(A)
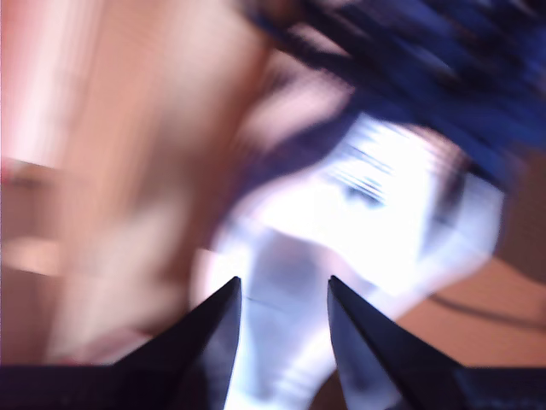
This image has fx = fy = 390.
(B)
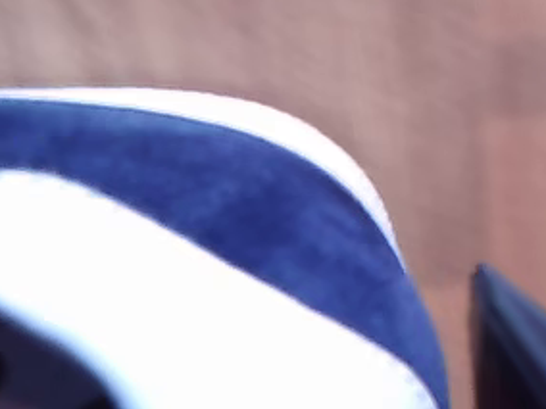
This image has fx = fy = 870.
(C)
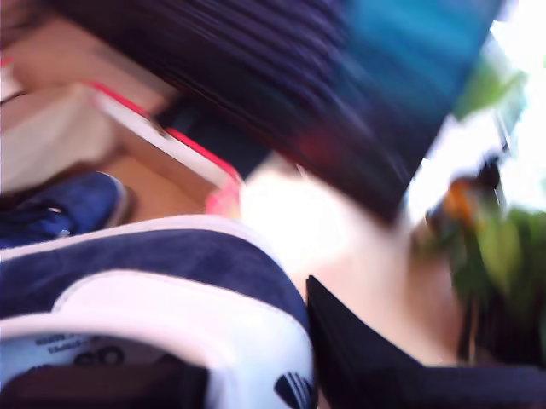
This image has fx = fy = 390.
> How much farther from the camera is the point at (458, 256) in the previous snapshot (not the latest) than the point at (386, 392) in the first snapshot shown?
8.1 cm
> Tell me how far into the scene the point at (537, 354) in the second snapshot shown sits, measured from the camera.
Roughly 10.1 cm
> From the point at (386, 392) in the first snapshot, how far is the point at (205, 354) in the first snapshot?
Roughly 4.0 cm
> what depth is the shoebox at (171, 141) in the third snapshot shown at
Roughly 41.1 cm
